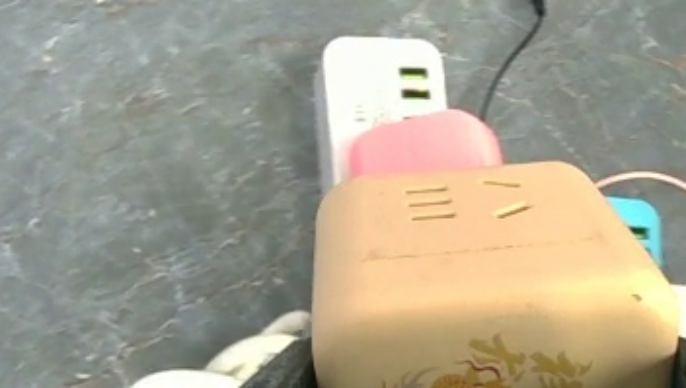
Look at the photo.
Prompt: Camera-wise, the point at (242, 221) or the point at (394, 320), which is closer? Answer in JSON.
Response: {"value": "point at (394, 320)"}

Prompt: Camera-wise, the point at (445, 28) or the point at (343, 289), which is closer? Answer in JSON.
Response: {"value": "point at (343, 289)"}

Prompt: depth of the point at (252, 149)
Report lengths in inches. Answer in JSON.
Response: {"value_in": 14.4}

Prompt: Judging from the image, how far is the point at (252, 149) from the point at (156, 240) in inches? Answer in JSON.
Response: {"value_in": 2.1}

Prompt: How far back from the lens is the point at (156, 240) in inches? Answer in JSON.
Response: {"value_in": 13.8}

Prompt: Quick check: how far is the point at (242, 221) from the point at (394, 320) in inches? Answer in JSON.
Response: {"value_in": 9.5}

